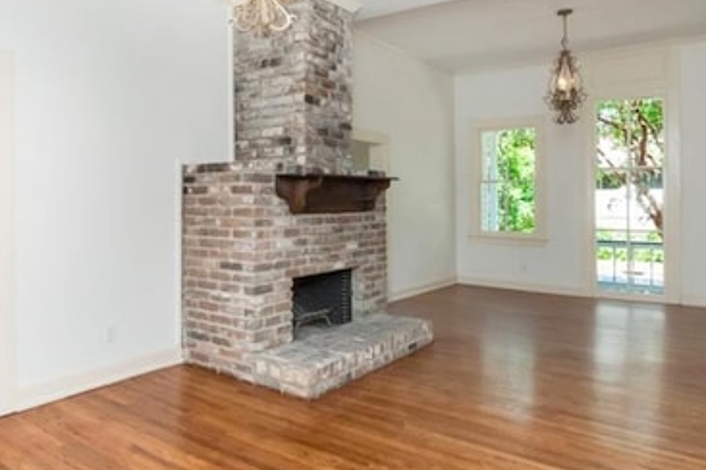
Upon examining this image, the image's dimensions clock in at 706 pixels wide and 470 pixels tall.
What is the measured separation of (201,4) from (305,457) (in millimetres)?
3548

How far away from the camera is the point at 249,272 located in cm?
417

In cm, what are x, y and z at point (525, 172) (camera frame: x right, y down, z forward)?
(242, -92, 853)

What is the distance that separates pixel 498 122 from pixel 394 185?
7.39ft

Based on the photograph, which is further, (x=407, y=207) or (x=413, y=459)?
(x=407, y=207)

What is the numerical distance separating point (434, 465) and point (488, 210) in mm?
6281

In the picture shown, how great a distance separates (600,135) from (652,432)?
529 cm

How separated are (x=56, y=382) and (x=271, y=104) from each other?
2689 millimetres

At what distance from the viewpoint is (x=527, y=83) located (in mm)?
8337

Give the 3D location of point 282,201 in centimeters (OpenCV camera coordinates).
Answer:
(-55, -26, 432)

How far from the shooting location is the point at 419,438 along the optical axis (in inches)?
130

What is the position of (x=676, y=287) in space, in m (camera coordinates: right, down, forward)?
(3.88, 0.62, 7.62)

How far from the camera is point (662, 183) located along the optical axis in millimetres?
7678

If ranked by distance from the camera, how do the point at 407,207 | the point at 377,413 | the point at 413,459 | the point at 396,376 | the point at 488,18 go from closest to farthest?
the point at 413,459 → the point at 377,413 → the point at 396,376 → the point at 488,18 → the point at 407,207

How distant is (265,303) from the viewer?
13.9 ft

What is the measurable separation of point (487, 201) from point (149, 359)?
5.99 m

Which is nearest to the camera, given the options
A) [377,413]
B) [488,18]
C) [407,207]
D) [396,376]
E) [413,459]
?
[413,459]

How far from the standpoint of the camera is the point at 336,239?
494 centimetres

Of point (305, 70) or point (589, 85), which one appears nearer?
point (305, 70)

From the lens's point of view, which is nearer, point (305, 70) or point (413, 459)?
point (413, 459)

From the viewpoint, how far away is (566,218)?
8218mm

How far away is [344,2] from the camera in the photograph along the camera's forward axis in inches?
194

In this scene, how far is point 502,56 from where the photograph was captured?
786 cm
